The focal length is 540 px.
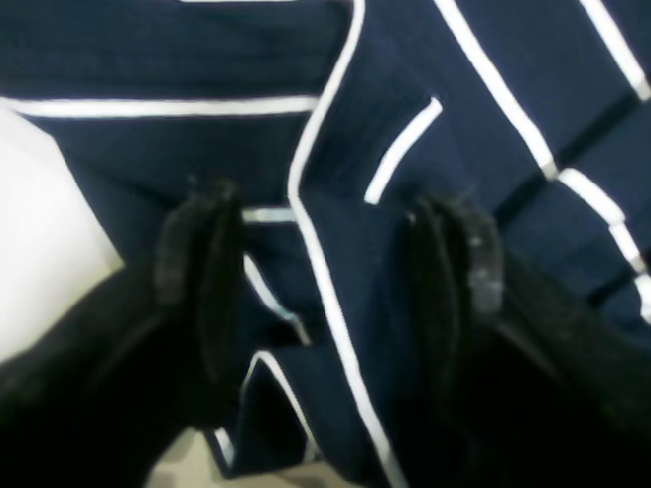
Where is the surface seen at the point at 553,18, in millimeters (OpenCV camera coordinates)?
(54, -53, 129)

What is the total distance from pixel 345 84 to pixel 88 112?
0.203 ft

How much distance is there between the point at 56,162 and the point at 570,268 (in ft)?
0.47

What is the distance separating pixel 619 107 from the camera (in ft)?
0.43

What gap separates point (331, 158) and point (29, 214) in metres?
0.10

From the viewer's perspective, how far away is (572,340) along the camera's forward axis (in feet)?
0.23

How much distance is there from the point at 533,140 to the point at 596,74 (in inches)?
0.84

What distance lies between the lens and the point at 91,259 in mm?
161

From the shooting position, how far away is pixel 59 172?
157 mm

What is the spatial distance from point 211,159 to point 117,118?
24 mm

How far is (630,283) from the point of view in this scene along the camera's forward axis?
0.429 feet

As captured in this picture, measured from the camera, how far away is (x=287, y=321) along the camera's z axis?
0.14 meters

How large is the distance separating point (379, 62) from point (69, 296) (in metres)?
0.11

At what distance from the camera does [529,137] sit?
0.13 meters

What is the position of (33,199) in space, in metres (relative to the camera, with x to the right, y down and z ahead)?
(-0.085, -0.013, 0.160)

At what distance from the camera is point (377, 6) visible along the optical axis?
0.13 m

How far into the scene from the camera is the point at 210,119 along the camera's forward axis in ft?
0.43

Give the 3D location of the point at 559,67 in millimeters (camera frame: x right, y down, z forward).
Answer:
(56, -42, 130)
